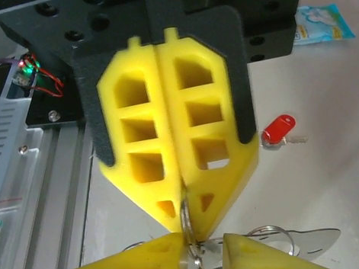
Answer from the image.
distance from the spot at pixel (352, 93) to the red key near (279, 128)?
Roughly 11.9 centimeters in a straight line.
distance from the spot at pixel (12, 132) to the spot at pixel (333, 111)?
Roughly 38.6 centimeters in a straight line.
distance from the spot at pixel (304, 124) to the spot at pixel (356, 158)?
Roughly 6.7 centimeters in a straight line.
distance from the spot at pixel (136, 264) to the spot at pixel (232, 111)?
Roughly 4.8 centimeters in a straight line.
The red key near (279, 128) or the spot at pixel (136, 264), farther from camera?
The red key near (279, 128).
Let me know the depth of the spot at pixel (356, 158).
About 31.2 centimeters from the camera.
